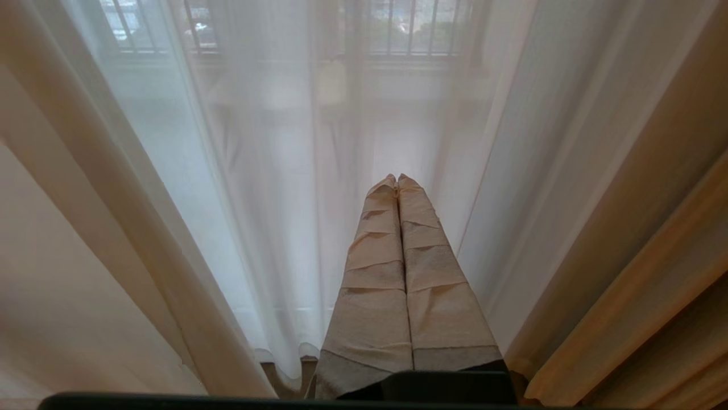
1. Depth reading at the spot at pixel column 306, row 360?
around 114.1 centimetres
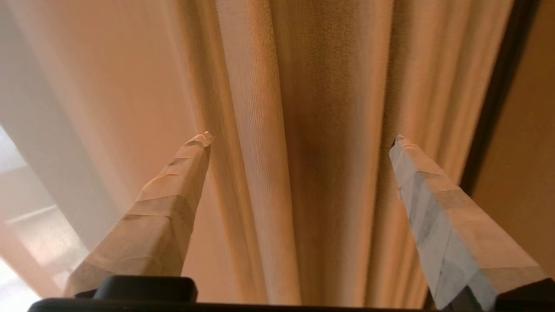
2. Depth reading at the spot at pixel column 133, row 155?
around 40.7 centimetres
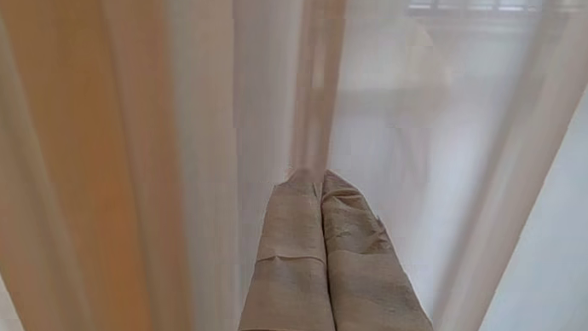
3. Depth reading at the spot at pixel column 132, row 250?
around 52.6 centimetres
